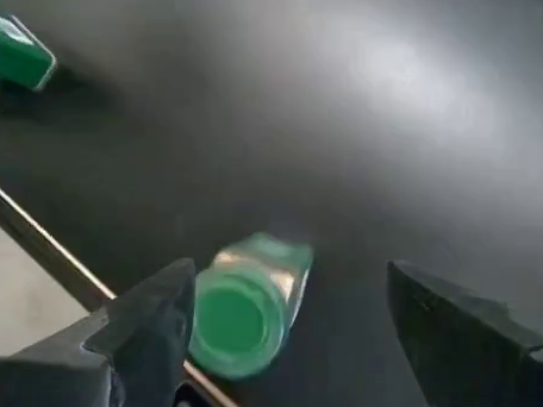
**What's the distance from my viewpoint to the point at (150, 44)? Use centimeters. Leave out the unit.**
28

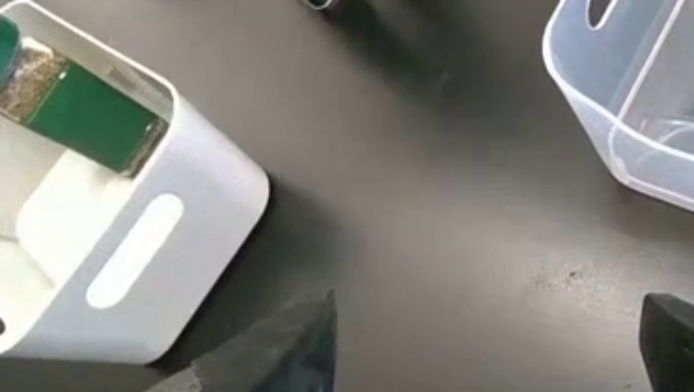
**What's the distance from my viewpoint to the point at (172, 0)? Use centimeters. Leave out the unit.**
46

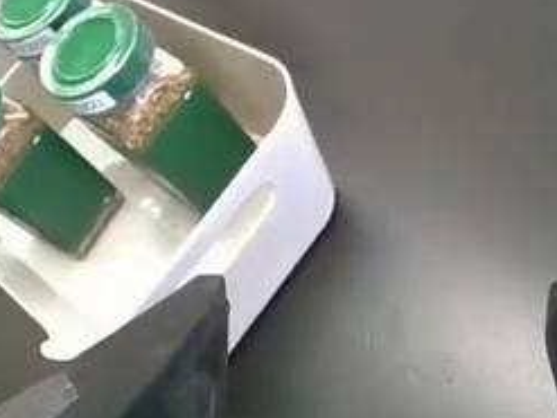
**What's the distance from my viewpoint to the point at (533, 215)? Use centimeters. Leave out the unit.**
30

